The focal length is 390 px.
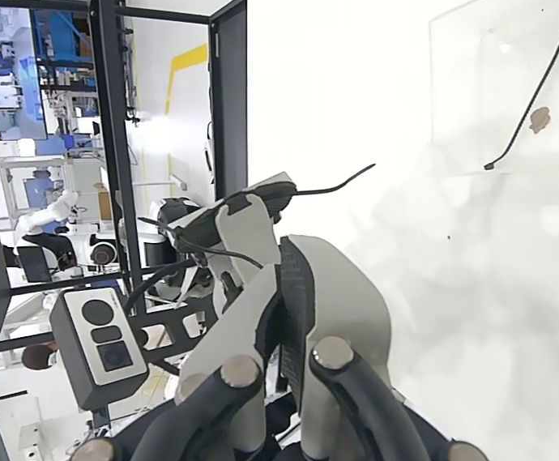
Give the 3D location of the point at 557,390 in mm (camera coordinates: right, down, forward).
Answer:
(170, 98, 225)

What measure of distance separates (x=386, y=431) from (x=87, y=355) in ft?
0.65

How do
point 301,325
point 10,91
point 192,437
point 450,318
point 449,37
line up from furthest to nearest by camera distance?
point 10,91 → point 450,318 → point 449,37 → point 301,325 → point 192,437

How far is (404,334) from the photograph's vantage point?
1.118 feet

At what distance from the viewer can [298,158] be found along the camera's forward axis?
0.47 m

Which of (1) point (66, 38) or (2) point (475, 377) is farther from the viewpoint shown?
(1) point (66, 38)

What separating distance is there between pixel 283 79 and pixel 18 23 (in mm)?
3433

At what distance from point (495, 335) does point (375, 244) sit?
0.13m

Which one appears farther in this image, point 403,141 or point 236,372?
point 403,141

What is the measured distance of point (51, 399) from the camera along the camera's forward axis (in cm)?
379.1

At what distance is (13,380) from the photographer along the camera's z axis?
3.65m

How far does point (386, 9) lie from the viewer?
0.31 metres

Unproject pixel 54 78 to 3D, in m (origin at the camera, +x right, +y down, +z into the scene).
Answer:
(-1.786, -1.197, 3.057)

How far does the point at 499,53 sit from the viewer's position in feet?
0.77

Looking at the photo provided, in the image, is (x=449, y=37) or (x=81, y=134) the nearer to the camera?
(x=449, y=37)

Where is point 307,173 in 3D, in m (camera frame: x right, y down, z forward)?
(0.029, -0.065, 0.450)

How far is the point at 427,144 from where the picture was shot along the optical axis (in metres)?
0.29

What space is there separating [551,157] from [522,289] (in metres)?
0.08

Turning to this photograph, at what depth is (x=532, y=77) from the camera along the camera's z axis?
0.715 ft

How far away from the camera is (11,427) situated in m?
3.67

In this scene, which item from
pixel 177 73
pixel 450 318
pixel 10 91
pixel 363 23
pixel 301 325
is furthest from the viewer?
pixel 10 91

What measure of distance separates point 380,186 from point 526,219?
0.14 metres

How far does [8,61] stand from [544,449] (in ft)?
12.75
